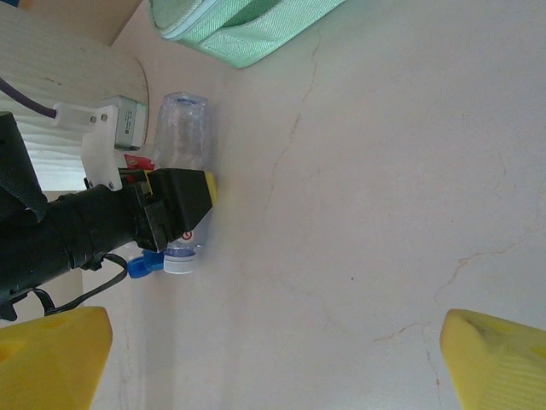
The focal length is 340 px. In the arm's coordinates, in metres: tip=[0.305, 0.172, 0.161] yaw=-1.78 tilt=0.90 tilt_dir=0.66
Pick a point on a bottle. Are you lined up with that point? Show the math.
Bottle: pixel (182, 145)
Spot straight below the gripper: (446, 272)
Offset right in the picture ≈ -0.243 m
Offset up in the picture ≈ 0.111 m
Picture right, in the arm's axes = (cos(yaw), sin(yaw)) = (cos(-1.78), sin(-1.78)) = (-0.208, -0.978)
Picture up, in the arm's axes = (-sin(yaw), cos(yaw)) = (0.978, -0.208)
Move = offset right × picture right + offset up × picture up = -0.243 × (-0.208, -0.978) + 0.111 × (0.978, -0.208) = (0.159, 0.215) m
Goal = tip + move = (0.305, 0.172) + (0.159, 0.215) = (0.464, 0.387) m
Distance to move = √(0.159² + 0.215²) = 0.267 m
Lined up (within 0.02 m)? 0.267 ≥ 0.02, so no
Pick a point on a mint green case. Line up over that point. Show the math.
Mint green case: pixel (237, 32)
Spot straight below the gripper: (446, 272)
Offset right in the picture ≈ -0.129 m
Offset up in the picture ≈ 0.178 m
Picture right, in the arm's axes = (cos(yaw), sin(yaw)) = (cos(-1.78), sin(-1.78)) = (-0.208, -0.978)
Picture up, in the arm's axes = (-sin(yaw), cos(yaw)) = (0.978, -0.208)
Move = offset right × picture right + offset up × picture up = -0.129 × (-0.208, -0.978) + 0.178 × (0.978, -0.208) = (0.201, 0.089) m
Goal = tip + move = (0.305, 0.172) + (0.201, 0.089) = (0.506, 0.261) m
Distance to move = √(0.201² + 0.089²) = 0.220 m
Lined up before the move (within 0.02 m)? 0.220 ≥ 0.02, so no
